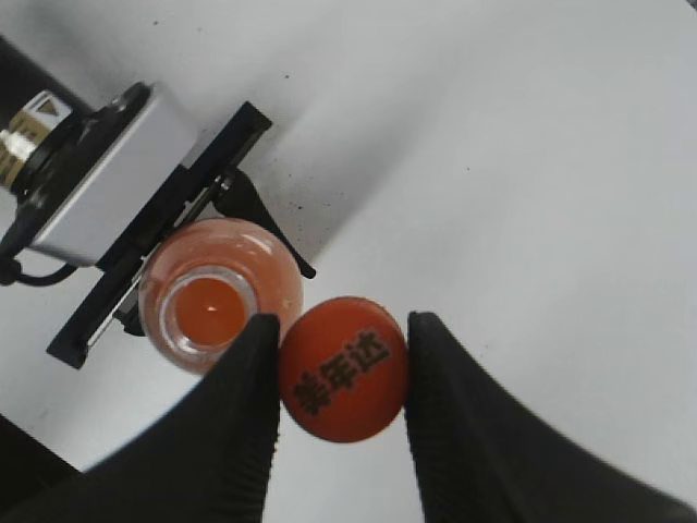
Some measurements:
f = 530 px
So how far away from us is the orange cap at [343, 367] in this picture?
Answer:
10.5 cm
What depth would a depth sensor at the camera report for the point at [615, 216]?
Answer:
40.9 cm
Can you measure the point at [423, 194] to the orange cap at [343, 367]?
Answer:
30.1 cm
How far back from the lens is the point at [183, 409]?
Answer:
8.1 cm
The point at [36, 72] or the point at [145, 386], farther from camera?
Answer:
the point at [145, 386]
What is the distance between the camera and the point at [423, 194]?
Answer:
39.5 cm
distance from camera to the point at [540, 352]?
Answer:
40.1 cm
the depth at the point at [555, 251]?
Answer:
40.4 cm
